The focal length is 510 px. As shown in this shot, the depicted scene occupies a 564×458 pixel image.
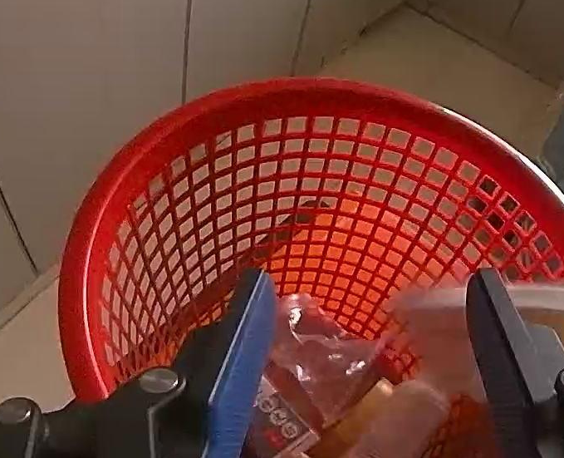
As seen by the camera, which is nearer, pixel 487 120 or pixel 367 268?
pixel 367 268

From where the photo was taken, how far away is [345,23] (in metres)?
1.322

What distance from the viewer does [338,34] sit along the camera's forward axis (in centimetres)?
132.0

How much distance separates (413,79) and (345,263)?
1276 mm

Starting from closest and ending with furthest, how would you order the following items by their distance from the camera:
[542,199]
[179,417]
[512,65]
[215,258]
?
[179,417] < [542,199] < [215,258] < [512,65]

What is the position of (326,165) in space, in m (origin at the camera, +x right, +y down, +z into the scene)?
(0.022, -0.031, 0.252)

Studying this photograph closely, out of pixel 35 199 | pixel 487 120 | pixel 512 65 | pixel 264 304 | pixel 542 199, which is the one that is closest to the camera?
pixel 264 304

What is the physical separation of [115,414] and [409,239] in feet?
0.680

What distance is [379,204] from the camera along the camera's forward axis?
25.9 centimetres

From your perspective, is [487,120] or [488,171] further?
[487,120]

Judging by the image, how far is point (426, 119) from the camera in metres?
0.231

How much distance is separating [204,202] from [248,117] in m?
0.046

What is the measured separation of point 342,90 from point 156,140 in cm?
9.0

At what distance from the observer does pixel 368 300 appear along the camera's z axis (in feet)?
0.962

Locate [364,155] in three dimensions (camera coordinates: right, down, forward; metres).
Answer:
(0.041, -0.037, 0.254)

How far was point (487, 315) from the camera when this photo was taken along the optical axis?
3.86 inches

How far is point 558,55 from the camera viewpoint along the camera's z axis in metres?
1.445

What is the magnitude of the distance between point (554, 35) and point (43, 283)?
5.291ft

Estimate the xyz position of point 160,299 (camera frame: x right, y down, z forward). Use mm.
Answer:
(-57, 34, 234)

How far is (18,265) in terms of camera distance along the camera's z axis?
30.78 inches

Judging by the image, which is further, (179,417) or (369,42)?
(369,42)

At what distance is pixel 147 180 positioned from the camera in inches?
7.64

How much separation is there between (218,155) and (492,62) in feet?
5.265
